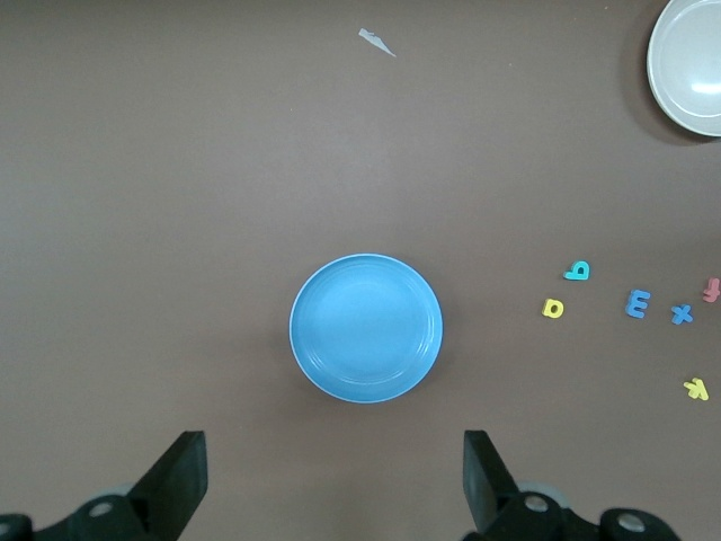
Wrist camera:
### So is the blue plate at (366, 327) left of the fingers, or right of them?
right

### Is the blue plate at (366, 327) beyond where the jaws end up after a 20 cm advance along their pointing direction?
yep

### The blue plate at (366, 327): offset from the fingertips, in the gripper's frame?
right by 1.3 cm, down by 4.3 cm, forward by 41.5 cm

